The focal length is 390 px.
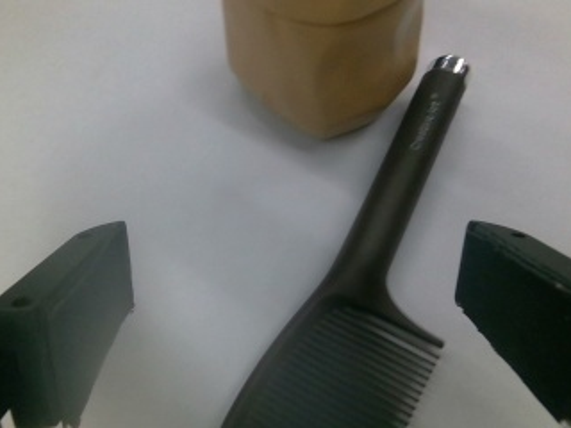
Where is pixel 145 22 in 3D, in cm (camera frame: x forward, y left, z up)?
(21.4, 8.0, 10.9)

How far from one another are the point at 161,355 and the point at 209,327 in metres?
0.020

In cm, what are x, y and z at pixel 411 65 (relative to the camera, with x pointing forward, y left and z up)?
(16.2, -5.1, 6.1)

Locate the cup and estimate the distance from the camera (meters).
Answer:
(323, 57), 0.135 meters

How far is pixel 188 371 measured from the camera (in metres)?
0.137

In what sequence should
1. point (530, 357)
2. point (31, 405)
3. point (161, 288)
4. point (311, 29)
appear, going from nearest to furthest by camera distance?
point (31, 405) → point (530, 357) → point (311, 29) → point (161, 288)

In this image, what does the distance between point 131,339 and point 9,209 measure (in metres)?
0.086

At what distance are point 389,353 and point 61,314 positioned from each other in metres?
0.106

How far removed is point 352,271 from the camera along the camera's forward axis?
0.462 ft

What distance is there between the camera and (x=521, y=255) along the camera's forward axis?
0.268 ft

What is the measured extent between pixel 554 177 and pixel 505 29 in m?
0.087

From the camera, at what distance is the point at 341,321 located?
0.450 ft

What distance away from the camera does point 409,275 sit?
15.0cm

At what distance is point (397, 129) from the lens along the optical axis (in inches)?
7.05

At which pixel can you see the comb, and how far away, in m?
(382, 232), 0.145 m

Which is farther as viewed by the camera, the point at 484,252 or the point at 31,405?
the point at 484,252

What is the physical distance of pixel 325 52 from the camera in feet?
0.437

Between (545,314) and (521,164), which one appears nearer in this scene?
(545,314)

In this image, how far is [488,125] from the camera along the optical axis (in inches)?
7.01
